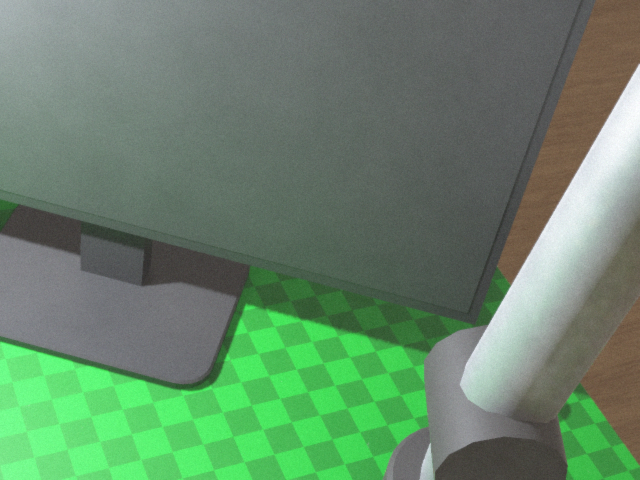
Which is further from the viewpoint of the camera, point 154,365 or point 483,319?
point 483,319

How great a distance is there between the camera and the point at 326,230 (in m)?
0.869

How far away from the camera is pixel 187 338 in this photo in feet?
3.062

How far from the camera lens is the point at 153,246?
39.59 inches

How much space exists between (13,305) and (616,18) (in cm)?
212.5

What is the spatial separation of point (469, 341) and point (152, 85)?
11.46 inches

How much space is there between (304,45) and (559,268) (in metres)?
0.237

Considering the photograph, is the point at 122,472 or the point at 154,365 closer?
the point at 122,472

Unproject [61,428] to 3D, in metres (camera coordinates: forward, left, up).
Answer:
(0.861, 0.198, -0.144)

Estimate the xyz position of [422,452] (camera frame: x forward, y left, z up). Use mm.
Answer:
(855, -78, -161)

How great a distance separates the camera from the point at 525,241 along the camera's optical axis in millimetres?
2069

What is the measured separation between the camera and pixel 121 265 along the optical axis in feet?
3.137

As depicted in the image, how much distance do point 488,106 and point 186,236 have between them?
27.6 centimetres

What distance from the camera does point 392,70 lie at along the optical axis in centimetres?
76.3

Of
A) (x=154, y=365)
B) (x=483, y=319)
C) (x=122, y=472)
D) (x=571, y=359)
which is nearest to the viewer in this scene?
(x=571, y=359)

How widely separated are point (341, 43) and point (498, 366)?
0.238 meters

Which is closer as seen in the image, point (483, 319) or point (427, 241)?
point (427, 241)

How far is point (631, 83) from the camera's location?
605 mm

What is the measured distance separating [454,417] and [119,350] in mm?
302

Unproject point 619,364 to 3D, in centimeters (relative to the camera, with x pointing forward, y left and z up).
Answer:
(187.8, -49.9, -20.8)

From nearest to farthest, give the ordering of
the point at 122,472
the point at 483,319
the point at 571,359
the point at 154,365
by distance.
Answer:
1. the point at 571,359
2. the point at 122,472
3. the point at 154,365
4. the point at 483,319

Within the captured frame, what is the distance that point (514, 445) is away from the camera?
0.727 meters

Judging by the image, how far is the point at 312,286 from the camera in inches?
39.95
